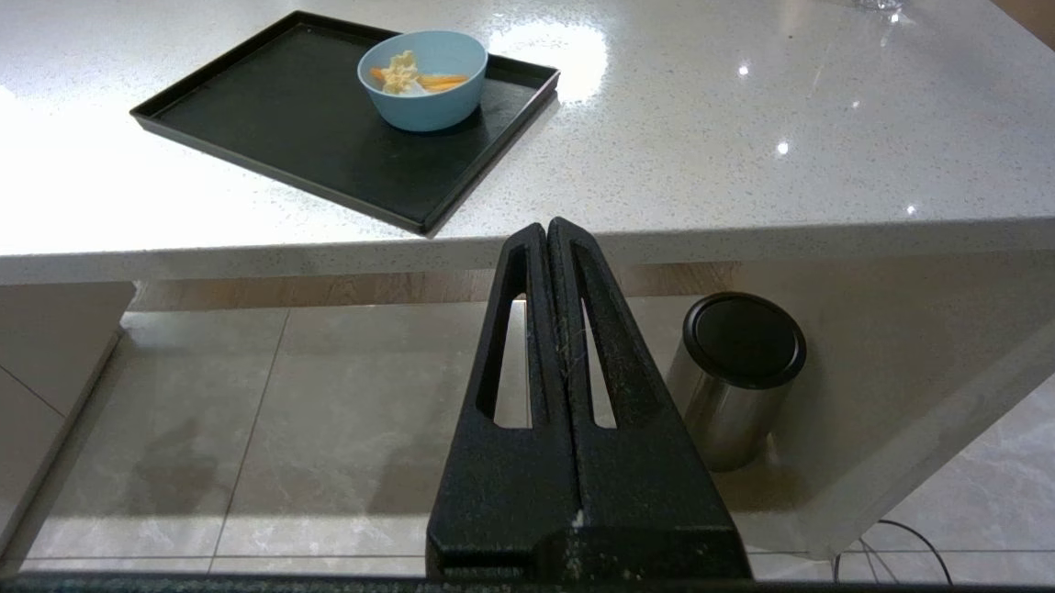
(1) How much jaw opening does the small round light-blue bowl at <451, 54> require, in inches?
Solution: around 4.4 inches
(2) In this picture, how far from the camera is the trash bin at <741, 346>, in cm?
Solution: around 99.6 centimetres
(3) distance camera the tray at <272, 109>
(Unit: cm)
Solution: around 57.3 centimetres
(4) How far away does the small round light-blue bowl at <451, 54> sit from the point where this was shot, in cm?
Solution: around 57.3 centimetres
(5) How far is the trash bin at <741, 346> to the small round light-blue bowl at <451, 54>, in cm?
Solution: around 71.0 centimetres
